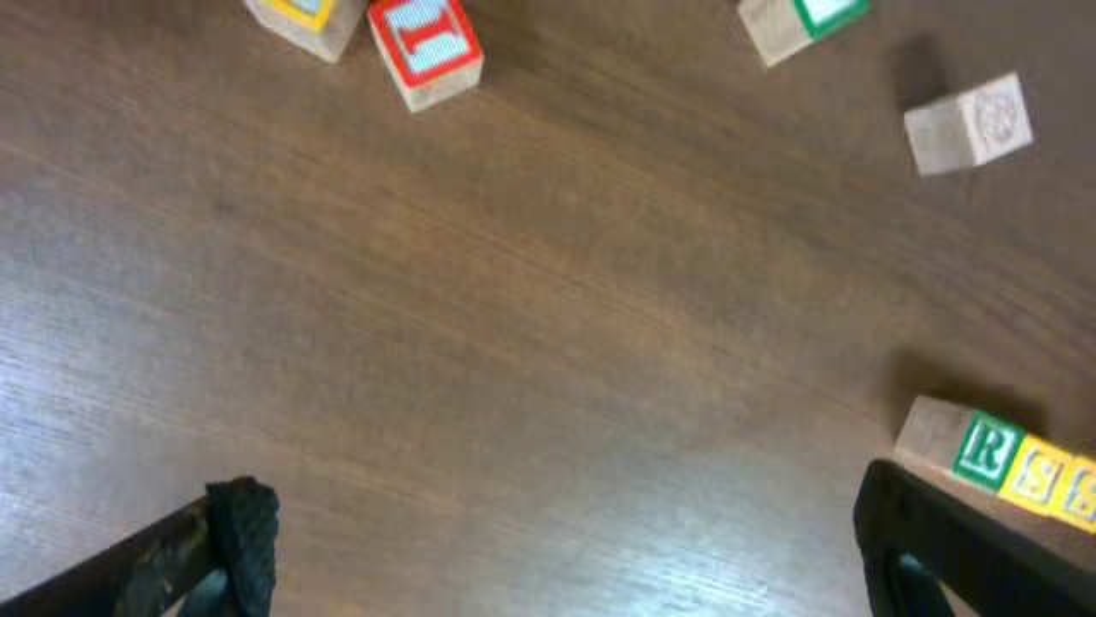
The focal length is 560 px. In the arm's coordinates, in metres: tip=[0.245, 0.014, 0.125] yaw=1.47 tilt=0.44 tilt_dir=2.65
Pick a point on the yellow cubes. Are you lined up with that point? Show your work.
Yellow cubes: pixel (1047, 477)
Going straight down, the gripper lands at: (486, 373)
Error right in the image ≈ 0.253 m
Error up in the image ≈ -0.047 m
Image right, in the arm's axes = (cos(yaw), sin(yaw)) = (cos(1.47), sin(1.47)) = (0.101, 0.995)
Image up, in the arm's axes = (-sin(yaw), cos(yaw)) = (-0.995, 0.101)
Move = error right * image right + error up * image up = 0.253 * (0.101, 0.995) + (-0.047) * (-0.995, 0.101) = (0.072, 0.247) m
New position = tip + move = (0.245, 0.014) + (0.072, 0.247) = (0.317, 0.261) m
Distance to move = sqrt(0.072^2 + 0.247^2) = 0.257 m
Lined up (within 0.02 m)? 0.257 >= 0.02, so no
